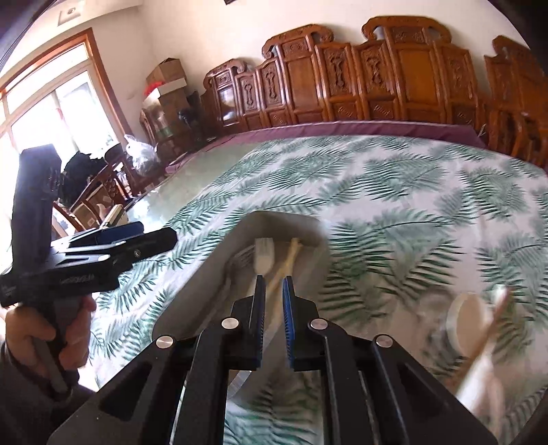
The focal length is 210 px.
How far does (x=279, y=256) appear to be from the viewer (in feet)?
0.896

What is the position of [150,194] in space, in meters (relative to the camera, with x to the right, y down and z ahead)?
(-0.489, -0.147, 0.736)

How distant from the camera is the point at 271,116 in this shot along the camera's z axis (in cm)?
133.4

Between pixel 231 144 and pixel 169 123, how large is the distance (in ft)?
2.586

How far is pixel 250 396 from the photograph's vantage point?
14.4 centimetres

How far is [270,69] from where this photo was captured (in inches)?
44.63

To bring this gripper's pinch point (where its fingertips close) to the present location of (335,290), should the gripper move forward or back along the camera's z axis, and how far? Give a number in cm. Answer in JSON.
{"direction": "forward", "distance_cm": 8.7}

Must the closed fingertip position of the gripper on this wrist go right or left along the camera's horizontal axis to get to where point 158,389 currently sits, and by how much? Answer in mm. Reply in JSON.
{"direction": "left", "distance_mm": 36}

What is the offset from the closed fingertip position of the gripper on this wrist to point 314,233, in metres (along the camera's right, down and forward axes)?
(0.048, -0.034, 0.114)

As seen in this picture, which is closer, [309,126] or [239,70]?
[309,126]

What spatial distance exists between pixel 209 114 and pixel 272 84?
76.0 centimetres

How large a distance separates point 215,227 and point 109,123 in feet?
7.288

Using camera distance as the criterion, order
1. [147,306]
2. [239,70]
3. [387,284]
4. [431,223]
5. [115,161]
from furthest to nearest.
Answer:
1. [239,70]
2. [115,161]
3. [147,306]
4. [431,223]
5. [387,284]

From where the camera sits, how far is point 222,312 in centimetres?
23.9

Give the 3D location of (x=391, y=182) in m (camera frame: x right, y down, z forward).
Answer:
(0.210, -0.085, 0.322)

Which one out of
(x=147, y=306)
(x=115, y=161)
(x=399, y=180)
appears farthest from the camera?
(x=115, y=161)

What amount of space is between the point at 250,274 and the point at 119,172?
1.422 meters

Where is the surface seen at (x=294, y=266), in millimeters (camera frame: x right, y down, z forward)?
(27, 43, 255)

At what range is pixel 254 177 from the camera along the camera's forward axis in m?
0.499

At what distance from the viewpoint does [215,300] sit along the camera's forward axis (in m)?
0.248

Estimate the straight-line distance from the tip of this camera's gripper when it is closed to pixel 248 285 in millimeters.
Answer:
135

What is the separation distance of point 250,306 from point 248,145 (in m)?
0.732

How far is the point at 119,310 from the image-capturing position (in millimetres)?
290

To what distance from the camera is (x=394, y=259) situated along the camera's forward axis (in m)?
0.216

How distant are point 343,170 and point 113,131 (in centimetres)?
231.4

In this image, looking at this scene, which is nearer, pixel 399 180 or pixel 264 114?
pixel 399 180

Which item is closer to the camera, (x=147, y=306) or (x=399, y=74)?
(x=147, y=306)
